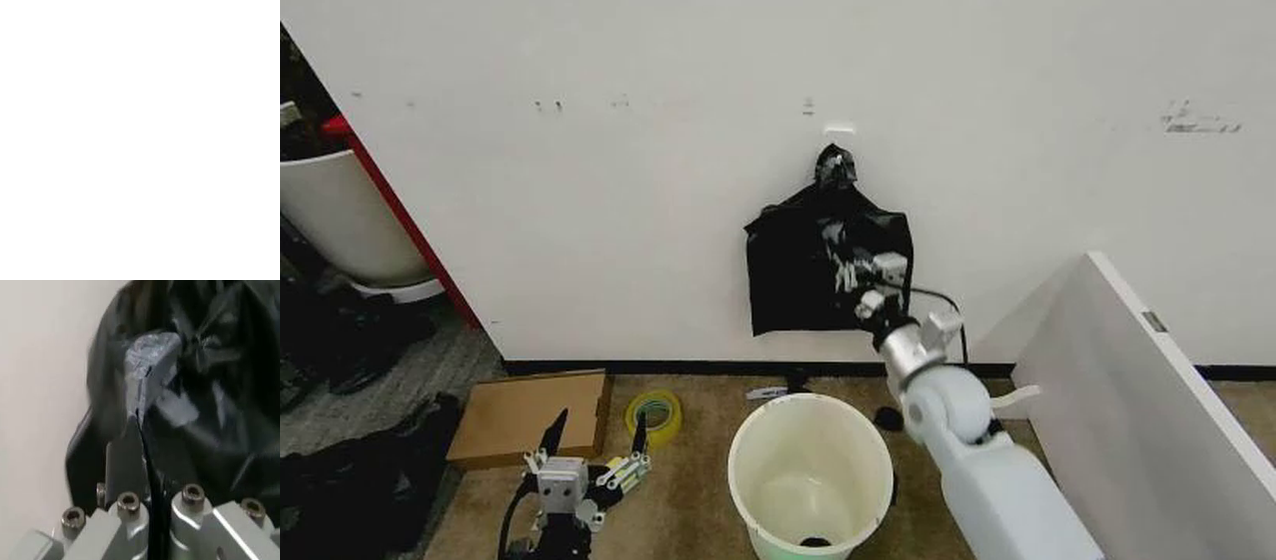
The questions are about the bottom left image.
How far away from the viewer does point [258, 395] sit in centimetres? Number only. 18.5
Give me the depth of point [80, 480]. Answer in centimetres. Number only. 25.3
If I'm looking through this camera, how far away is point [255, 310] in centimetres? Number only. 18.4
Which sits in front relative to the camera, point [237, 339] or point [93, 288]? point [237, 339]
